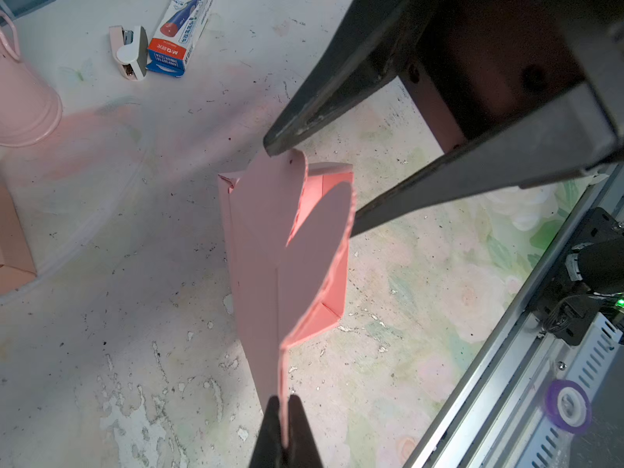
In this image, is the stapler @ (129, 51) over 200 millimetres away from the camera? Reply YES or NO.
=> YES
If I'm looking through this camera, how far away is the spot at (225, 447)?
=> Approx. 245 millimetres
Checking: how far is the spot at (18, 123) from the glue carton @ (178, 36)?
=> Approx. 218 millimetres
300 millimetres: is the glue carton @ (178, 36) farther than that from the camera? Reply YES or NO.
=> YES
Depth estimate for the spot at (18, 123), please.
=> Approx. 266 millimetres
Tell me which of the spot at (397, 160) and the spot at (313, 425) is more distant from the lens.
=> The spot at (397, 160)
